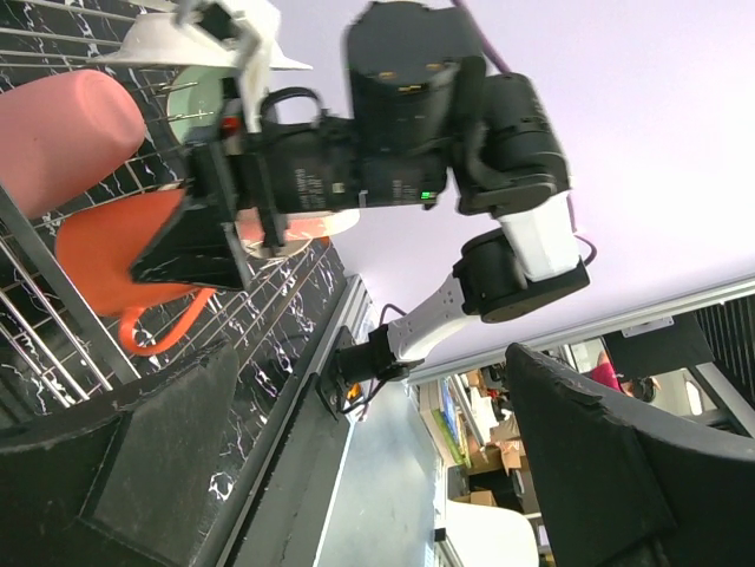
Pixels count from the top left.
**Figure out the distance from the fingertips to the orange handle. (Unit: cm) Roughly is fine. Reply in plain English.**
The gap is 26 cm.

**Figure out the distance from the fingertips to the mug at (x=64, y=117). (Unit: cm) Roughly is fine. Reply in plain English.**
The gap is 26 cm.

